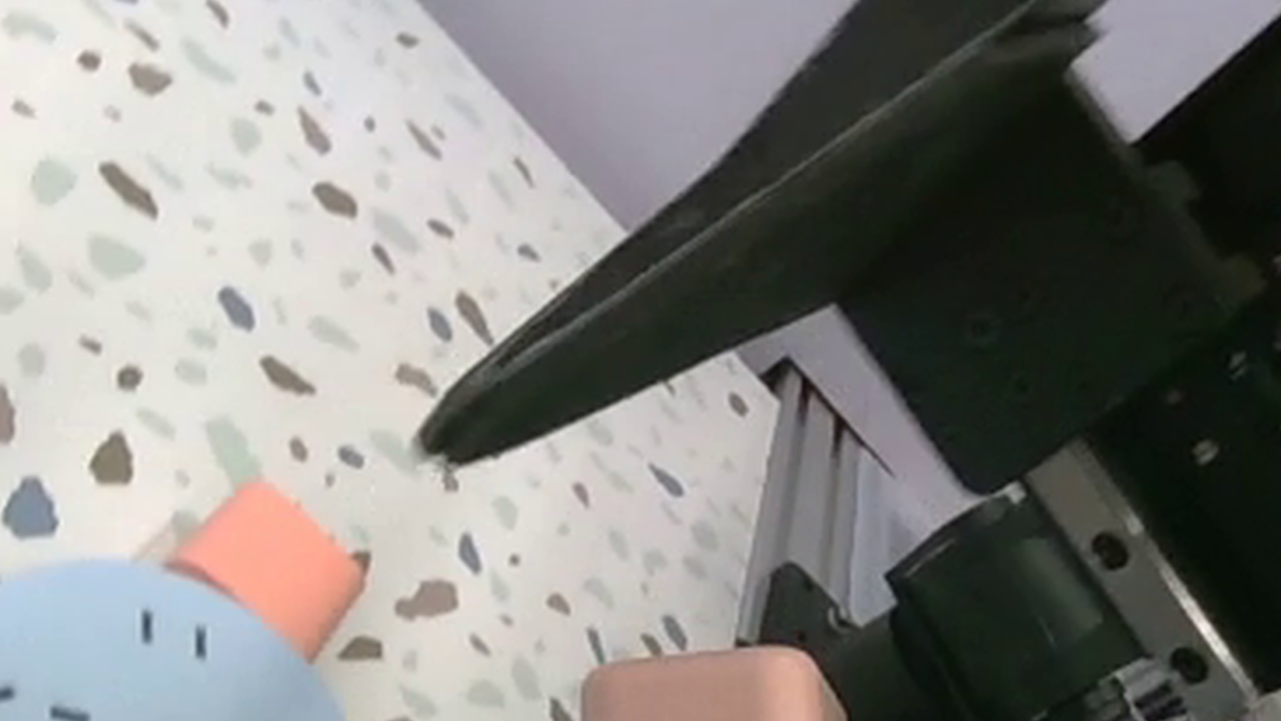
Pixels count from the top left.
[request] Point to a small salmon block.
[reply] column 271, row 565
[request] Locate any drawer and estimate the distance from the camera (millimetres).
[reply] drawer not visible
